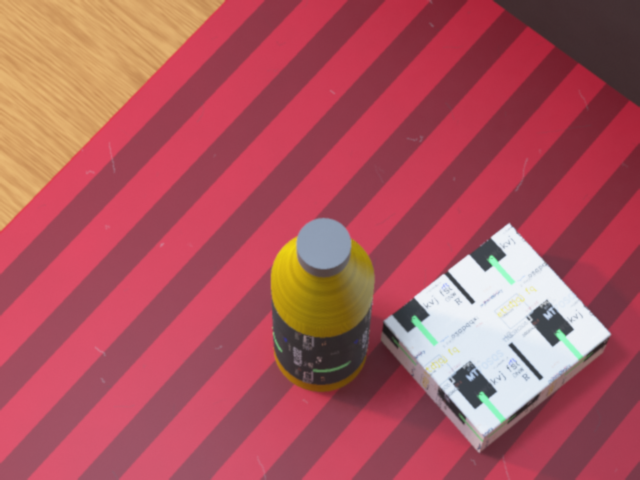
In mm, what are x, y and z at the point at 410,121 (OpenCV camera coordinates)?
(60, -79, 1284)

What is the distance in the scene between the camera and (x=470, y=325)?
1191 mm

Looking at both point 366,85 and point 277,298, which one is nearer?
point 277,298

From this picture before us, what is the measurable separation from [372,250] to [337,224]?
0.622 ft

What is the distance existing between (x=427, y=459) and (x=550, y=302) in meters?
0.124

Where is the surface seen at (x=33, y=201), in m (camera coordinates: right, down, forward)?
(-0.187, -0.025, 1.260)

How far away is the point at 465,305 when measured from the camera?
1.196 m

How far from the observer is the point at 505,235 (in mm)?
1214

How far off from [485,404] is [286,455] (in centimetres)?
12.9

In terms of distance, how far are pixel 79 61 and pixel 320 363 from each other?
1.123 m

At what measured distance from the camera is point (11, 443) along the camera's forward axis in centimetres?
120.0

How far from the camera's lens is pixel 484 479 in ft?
3.918

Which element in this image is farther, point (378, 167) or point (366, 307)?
point (378, 167)

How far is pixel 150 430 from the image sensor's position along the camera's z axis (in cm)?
120.4

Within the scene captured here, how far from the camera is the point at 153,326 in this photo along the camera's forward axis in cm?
122.9

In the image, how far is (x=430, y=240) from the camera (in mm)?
1253

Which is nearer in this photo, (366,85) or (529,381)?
(529,381)
